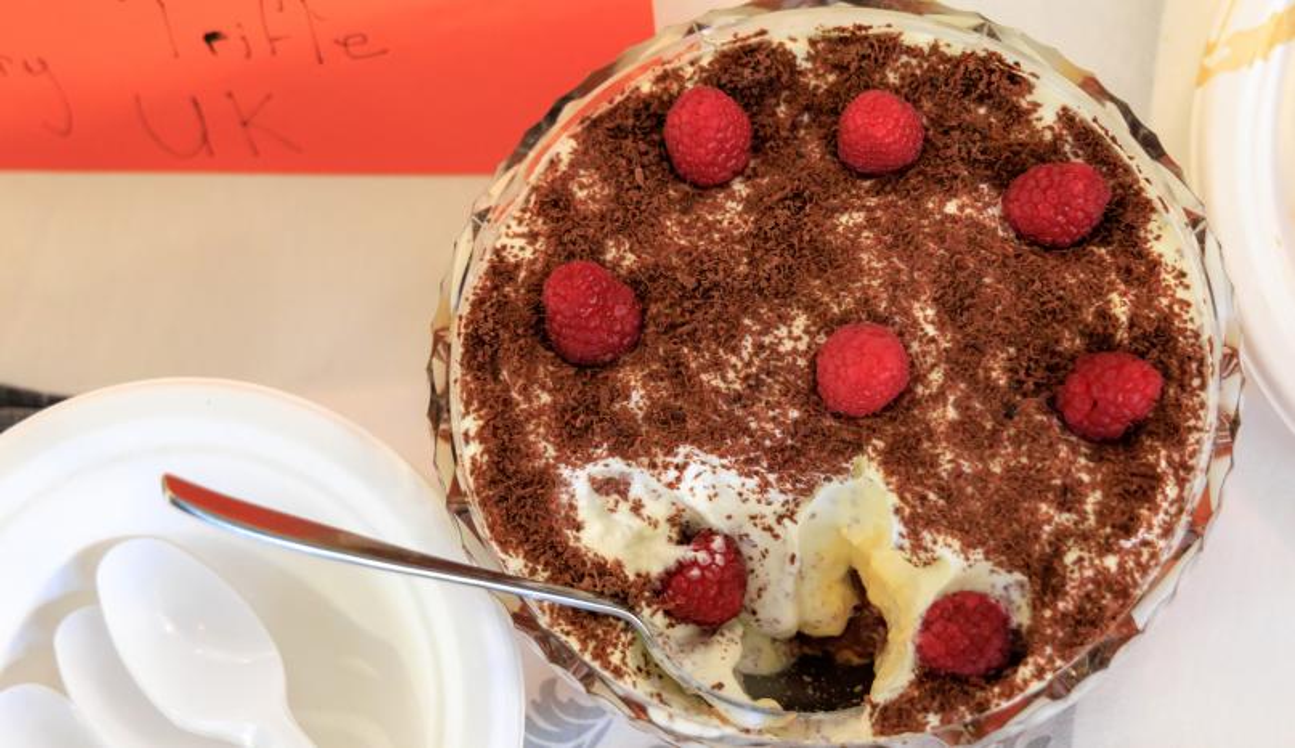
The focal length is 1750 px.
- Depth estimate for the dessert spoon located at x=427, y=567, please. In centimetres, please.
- Looks like 40.7 cm.
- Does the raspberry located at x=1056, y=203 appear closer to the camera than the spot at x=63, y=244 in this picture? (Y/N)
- Y
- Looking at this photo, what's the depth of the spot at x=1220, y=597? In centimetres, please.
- Somewhere near 47.5 cm.
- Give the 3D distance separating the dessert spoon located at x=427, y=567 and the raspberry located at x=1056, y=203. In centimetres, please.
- 17.4 cm or so.
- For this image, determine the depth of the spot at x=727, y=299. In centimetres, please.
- Approximately 44.0 cm.
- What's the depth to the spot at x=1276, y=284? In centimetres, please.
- I'd say 45.6 cm.
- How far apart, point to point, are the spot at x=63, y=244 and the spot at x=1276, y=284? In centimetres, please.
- Roughly 34.8 cm.
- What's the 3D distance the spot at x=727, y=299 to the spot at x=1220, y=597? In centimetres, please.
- Looks like 16.1 cm.
